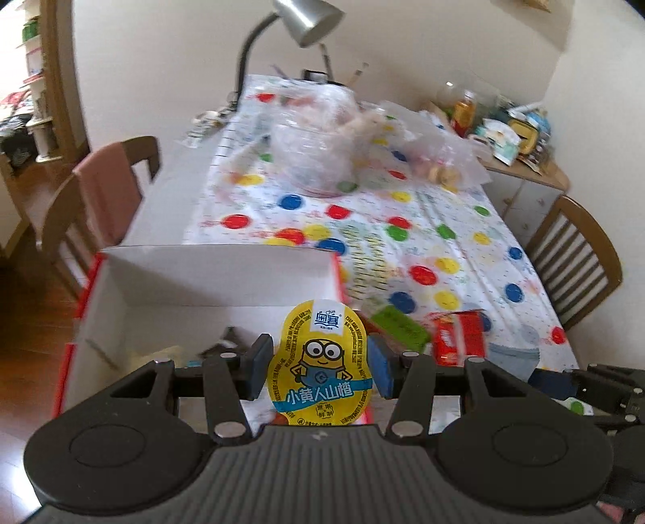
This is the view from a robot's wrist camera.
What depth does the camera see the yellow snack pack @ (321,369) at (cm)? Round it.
roughly 14 centimetres

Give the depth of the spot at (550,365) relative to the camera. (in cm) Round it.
roughly 39 centimetres

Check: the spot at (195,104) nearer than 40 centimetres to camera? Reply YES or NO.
NO

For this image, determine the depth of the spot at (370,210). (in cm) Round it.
roughly 57 centimetres

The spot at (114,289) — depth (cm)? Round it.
roughly 31 centimetres

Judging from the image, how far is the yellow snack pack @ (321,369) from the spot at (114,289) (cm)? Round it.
roughly 31 centimetres

